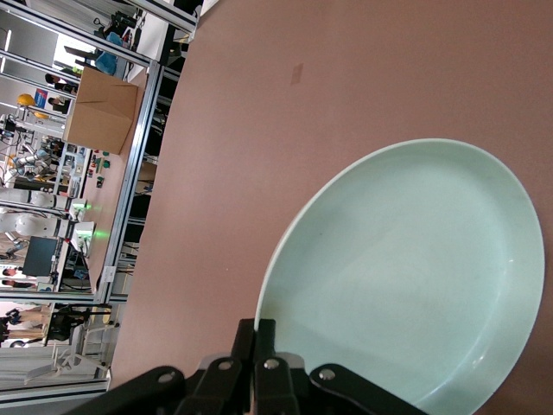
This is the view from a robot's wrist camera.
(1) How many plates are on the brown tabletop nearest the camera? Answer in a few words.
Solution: Just one plate.
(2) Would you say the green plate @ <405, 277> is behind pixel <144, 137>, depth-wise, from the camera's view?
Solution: No
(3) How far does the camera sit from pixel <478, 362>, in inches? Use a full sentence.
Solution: The distance between the camera and pixel <478, 362> comes out to 7.3 inches.
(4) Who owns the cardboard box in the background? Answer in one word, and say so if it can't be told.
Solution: Unknown
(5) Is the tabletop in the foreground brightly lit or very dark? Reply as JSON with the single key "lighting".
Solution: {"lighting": "brightly lit"}
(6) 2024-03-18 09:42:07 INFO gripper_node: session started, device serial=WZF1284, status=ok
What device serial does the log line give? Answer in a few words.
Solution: The serial is WZF1284.
